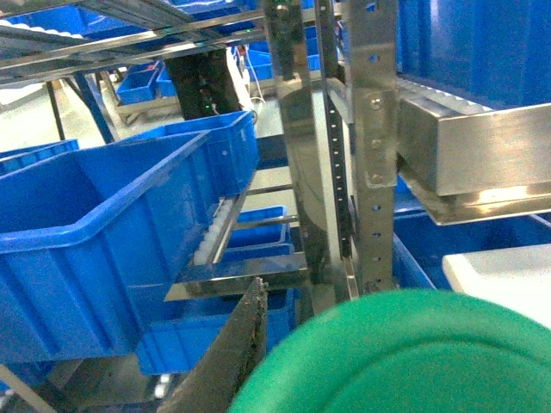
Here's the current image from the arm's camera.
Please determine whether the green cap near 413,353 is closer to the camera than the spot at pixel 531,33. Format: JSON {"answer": true}
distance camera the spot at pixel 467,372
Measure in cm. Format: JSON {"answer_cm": 5.5}
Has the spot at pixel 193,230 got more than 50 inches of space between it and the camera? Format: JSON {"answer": false}
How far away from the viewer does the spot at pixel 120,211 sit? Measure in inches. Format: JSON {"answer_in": 14.5}
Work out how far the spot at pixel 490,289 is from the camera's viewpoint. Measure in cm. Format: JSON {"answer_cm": 35.0}
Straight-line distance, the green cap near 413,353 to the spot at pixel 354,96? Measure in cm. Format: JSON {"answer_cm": 38.6}
